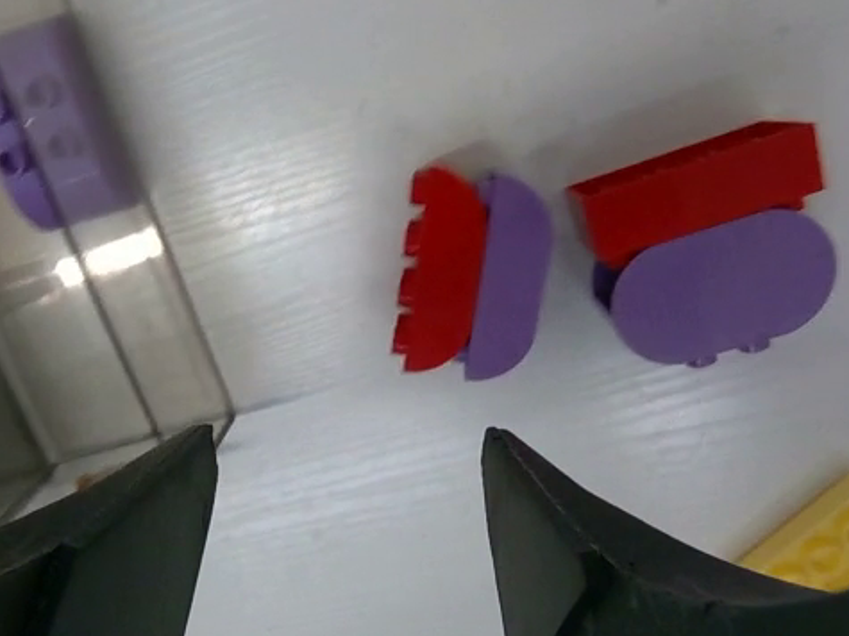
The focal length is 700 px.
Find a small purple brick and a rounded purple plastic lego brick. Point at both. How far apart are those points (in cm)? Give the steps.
Small purple brick: at (54, 142), depth ≈ 21.8 cm
Rounded purple plastic lego brick: at (737, 284), depth ≈ 20.1 cm
Offset in the image plane ≈ 21.0 cm
Depth offset = 21.8 − 20.1 = 1.7 cm
Total distance = √(offset in the image plane² + depth offset²) = √(21.0² + 1.7²) = 21.1 cm
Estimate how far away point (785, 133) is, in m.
0.19
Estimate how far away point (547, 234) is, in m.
0.20
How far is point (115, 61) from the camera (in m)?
0.23
